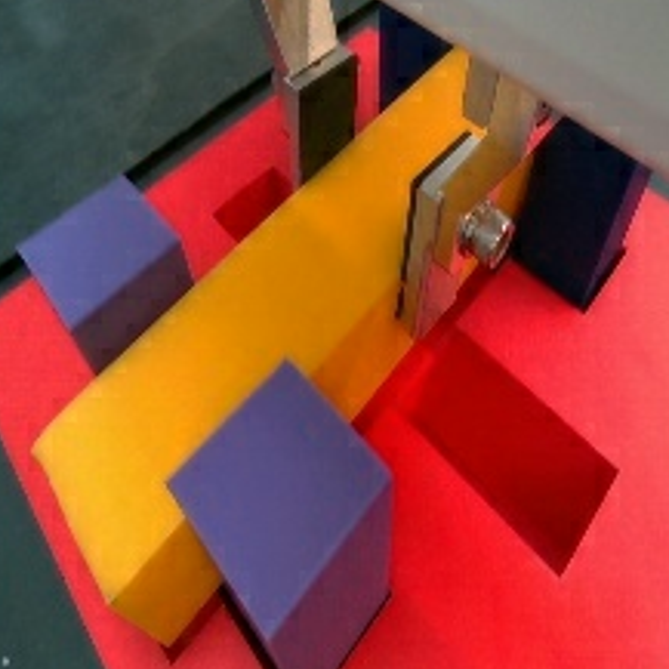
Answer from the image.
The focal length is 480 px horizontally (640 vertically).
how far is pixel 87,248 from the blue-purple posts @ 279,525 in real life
About 77mm, straight-line.
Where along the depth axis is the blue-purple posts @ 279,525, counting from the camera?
Estimated at 83mm.
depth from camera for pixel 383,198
The depth is 138mm.
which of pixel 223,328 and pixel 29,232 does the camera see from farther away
The farther one is pixel 29,232.
